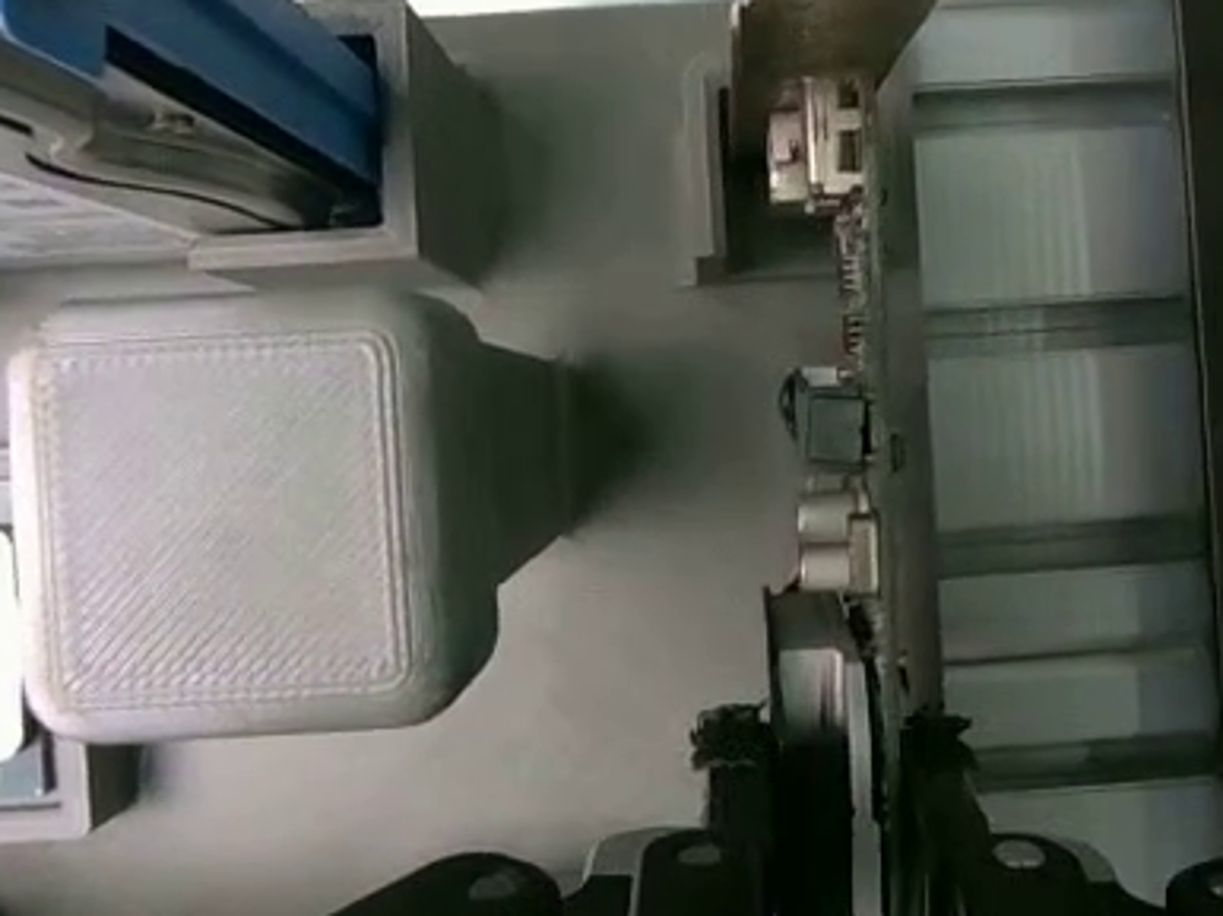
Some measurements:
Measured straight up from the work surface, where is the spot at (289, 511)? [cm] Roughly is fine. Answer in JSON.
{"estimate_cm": 14}
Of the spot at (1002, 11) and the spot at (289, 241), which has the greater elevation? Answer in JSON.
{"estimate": "spot at (289, 241)"}
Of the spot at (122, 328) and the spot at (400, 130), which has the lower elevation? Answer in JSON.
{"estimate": "spot at (400, 130)"}
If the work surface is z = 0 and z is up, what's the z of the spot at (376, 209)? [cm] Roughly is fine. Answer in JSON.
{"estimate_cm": 4}
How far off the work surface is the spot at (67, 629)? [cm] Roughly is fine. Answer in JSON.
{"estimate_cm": 14}
